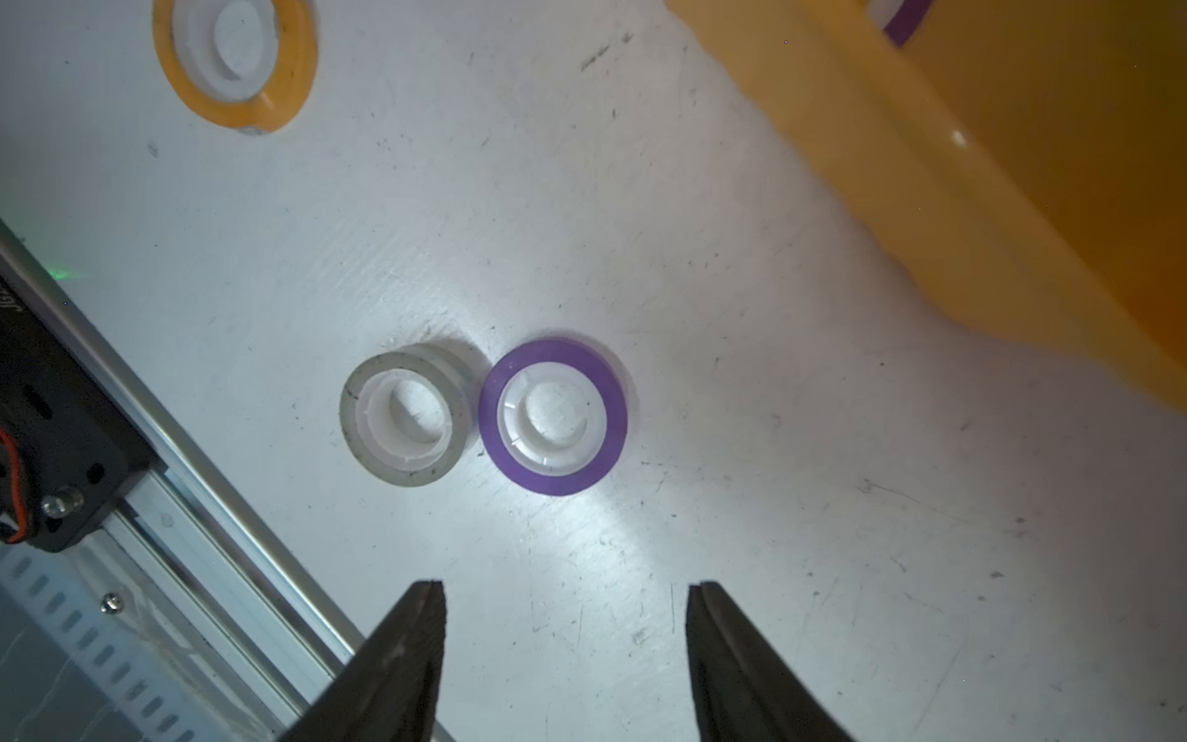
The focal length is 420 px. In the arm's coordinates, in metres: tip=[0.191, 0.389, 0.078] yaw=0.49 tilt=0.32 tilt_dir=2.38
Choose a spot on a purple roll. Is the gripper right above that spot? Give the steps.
Purple roll: pixel (552, 418)
Going straight down, the gripper lands at: (598, 483)
Offset right in the image ≈ -0.017 m
Offset up in the image ≈ 0.024 m
Image right, in the arm's axes = (cos(yaw), sin(yaw)) = (cos(0.49), sin(0.49)) = (0.882, 0.471)
Image up, in the arm's axes = (-sin(yaw), cos(yaw)) = (-0.471, 0.882)
Move = offset right · image right + offset up · image up = -0.017 · (0.882, 0.471) + 0.024 · (-0.471, 0.882) = (-0.026, 0.013) m
Goal = tip + move = (0.191, 0.389) + (-0.026, 0.013) = (0.165, 0.402) m
Distance to move = √((-0.026)² + 0.013²) = 0.029 m
Lined up (within 0.02 m)? 0.029 ≥ 0.02, so no
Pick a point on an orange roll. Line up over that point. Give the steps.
Orange roll: pixel (235, 62)
Going straight down, the gripper lands at: (598, 483)
Offset right in the image ≈ -0.128 m
Offset up in the image ≈ 0.141 m
Image right, in the arm's axes = (cos(yaw), sin(yaw)) = (cos(0.49), sin(0.49)) = (0.882, 0.471)
Image up, in the arm's axes = (-sin(yaw), cos(yaw)) = (-0.471, 0.882)
Move = offset right · image right + offset up · image up = -0.128 · (0.882, 0.471) + 0.141 · (-0.471, 0.882) = (-0.179, 0.064) m
Goal = tip + move = (0.191, 0.389) + (-0.179, 0.064) = (0.012, 0.453) m
Distance to move = √((-0.179)² + 0.064²) = 0.190 m
Lined up before the move (within 0.02 m)? 0.190 ≥ 0.02, so no
